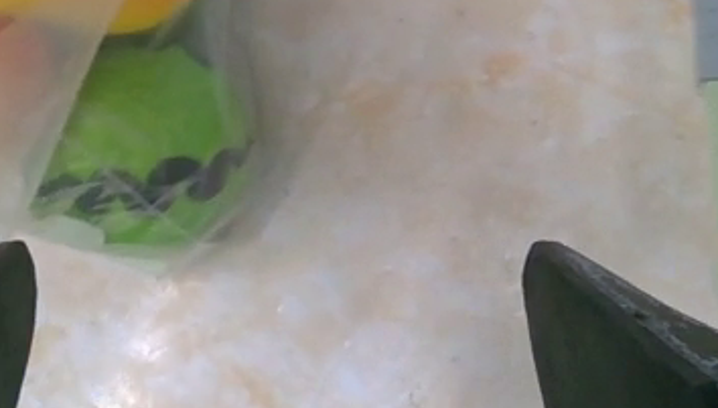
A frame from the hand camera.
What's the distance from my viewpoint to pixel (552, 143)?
30.1 cm
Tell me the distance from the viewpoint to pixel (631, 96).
29.5 cm
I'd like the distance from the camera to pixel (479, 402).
29.8 cm
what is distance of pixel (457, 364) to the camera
30.2 cm
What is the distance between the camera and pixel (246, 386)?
32.5 cm
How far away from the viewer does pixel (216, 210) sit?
30.1 cm
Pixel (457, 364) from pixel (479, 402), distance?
1.4 cm
